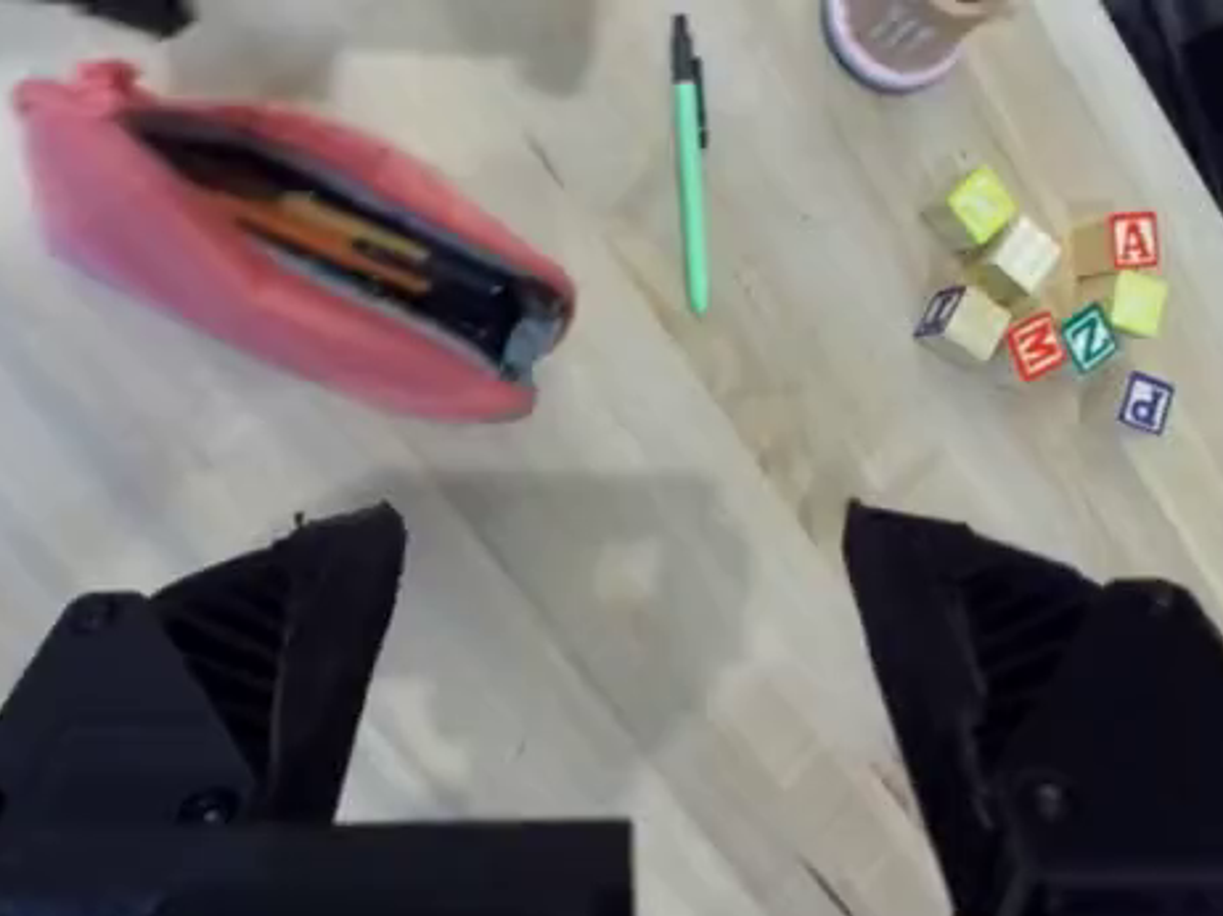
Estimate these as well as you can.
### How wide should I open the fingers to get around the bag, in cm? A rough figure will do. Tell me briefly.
The bag has a width of 10 centimeters.

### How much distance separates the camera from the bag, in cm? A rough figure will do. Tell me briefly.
Looking through the camera, the bag is about 36 centimeters away.

